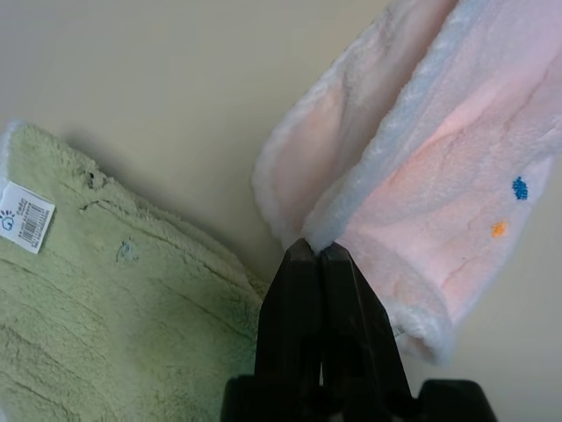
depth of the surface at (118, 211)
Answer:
approx. 15.0 centimeters
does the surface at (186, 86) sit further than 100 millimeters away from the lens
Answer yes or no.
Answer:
yes
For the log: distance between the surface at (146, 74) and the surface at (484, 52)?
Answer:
approx. 17.2 centimeters
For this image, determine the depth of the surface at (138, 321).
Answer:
approx. 14.2 centimeters
